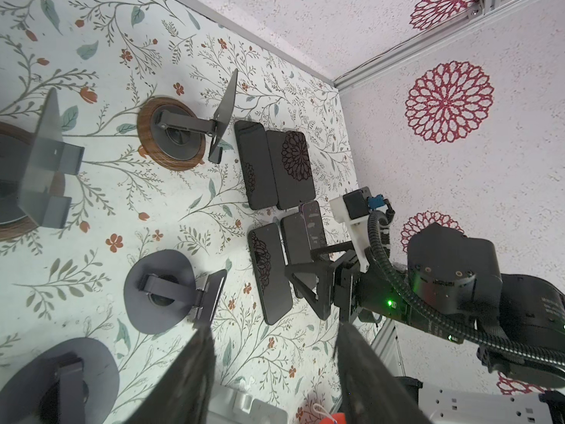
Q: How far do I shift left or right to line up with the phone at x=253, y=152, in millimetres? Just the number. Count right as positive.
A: -39
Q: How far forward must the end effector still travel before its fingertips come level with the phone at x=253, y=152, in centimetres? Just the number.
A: 37.3
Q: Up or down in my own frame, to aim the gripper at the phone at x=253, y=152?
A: down
